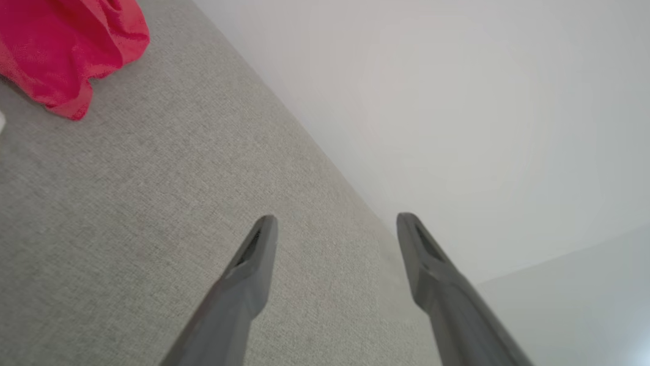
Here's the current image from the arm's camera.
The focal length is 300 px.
From the camera's viewpoint, the farther of pixel (138,174) and pixel (19,22) is pixel (138,174).
Between the garment located at (41,27) and pixel (224,357), the nearer to the camera turns out to be pixel (224,357).
When pixel (123,250) and pixel (615,13) are compared by distance to the camera, the closer is pixel (123,250).
From the lens, pixel (163,29) is about 29.2 centimetres away.
